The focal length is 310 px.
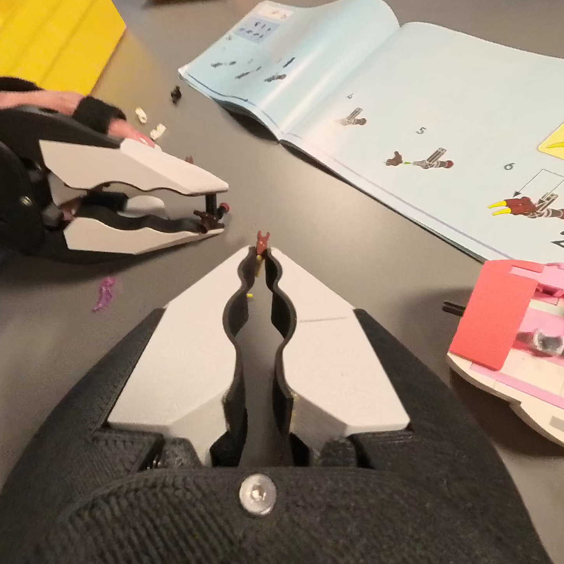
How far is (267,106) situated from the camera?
234 millimetres

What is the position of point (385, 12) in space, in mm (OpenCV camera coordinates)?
(76, -200, 235)

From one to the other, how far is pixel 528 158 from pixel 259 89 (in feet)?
0.611

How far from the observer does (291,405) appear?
71 mm

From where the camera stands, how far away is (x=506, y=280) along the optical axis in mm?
115

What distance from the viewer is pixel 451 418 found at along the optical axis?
0.068m

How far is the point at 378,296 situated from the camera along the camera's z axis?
0.163 m

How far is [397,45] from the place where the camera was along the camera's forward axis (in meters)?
0.229

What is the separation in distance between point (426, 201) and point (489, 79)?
0.092 metres

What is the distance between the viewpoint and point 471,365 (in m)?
0.117

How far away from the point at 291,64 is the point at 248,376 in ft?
0.767

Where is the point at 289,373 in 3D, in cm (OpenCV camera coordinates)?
(0.2, 2.2, 7.6)

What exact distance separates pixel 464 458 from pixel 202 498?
48 mm

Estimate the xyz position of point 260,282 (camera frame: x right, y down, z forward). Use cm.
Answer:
(-1.4, 0.1, 18.9)

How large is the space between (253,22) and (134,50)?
199 mm

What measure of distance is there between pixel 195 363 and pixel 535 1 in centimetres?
30.2

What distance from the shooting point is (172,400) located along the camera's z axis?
0.223ft

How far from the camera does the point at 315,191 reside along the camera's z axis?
204 millimetres
